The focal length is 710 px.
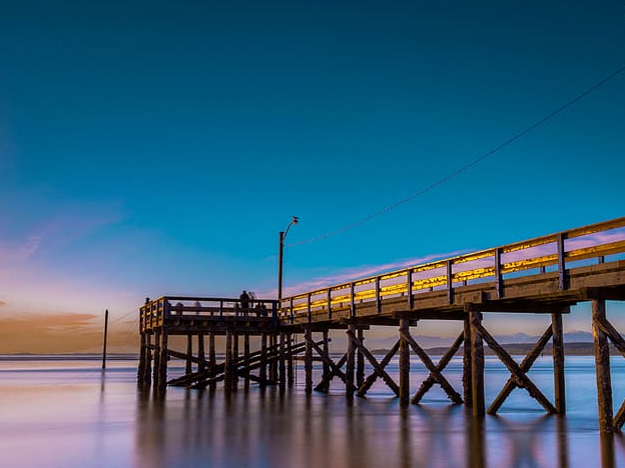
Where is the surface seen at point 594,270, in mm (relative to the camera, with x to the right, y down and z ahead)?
(6327, 824, 15667)

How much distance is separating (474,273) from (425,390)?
7.43m

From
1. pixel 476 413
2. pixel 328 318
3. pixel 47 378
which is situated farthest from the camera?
pixel 47 378

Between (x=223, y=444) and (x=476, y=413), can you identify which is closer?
(x=223, y=444)

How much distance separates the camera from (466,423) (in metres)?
19.1

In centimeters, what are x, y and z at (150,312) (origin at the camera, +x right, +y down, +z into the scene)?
(-873, 426, 3902)

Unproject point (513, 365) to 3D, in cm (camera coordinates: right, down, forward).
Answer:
(579, 380, 2027)

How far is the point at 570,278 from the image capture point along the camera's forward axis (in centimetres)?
1640

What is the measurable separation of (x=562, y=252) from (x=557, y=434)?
14.3 feet

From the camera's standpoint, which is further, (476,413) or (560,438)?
(476,413)

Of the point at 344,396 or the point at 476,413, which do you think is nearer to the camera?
the point at 476,413

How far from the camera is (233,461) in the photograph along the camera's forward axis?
44.1 ft

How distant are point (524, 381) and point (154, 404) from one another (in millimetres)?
14889

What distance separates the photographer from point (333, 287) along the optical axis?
29.5m

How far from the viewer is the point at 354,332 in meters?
29.6

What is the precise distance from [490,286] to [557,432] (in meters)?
4.25

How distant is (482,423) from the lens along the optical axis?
1899 centimetres

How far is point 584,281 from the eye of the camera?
15987 mm

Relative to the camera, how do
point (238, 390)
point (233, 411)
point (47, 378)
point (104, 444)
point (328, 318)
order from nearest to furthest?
1. point (104, 444)
2. point (233, 411)
3. point (328, 318)
4. point (238, 390)
5. point (47, 378)

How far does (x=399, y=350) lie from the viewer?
1029 inches

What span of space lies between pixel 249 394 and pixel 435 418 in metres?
14.2

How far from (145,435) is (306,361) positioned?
16.7 meters

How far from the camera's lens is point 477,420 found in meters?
19.6
